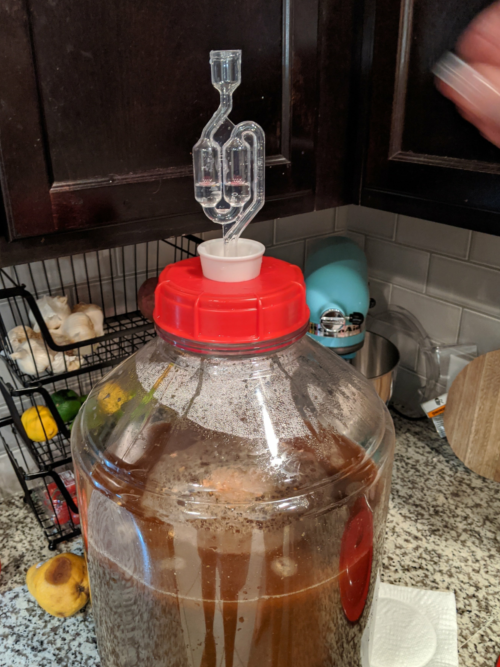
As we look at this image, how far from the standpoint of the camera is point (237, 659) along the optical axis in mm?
517

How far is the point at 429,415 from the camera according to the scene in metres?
1.09

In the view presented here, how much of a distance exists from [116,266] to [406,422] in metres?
0.68

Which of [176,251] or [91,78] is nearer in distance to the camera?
[91,78]

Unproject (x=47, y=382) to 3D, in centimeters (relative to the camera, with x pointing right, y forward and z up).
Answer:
(-30, 81, -7)

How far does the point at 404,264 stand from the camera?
1.22 metres

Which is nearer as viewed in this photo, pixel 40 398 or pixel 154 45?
pixel 154 45

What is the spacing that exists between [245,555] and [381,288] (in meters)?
0.91

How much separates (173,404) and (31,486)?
609mm

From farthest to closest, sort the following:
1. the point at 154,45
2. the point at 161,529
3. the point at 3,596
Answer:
the point at 3,596
the point at 154,45
the point at 161,529

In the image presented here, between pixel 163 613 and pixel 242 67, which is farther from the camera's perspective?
pixel 242 67

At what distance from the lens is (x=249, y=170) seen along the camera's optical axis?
55 centimetres

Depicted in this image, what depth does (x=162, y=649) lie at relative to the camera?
535 millimetres

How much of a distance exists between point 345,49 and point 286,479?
1.96ft

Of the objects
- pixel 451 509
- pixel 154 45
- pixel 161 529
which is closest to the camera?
pixel 161 529

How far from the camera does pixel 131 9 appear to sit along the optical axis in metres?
0.58

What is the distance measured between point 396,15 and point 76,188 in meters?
0.48

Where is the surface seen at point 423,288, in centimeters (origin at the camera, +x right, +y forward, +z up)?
(37, 120, 10)

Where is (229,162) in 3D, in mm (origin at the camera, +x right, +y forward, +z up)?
(-20, 542, 166)

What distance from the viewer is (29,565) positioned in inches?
33.7

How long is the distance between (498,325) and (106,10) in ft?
2.84

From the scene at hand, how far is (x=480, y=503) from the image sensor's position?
978 millimetres

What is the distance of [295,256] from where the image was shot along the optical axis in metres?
1.27
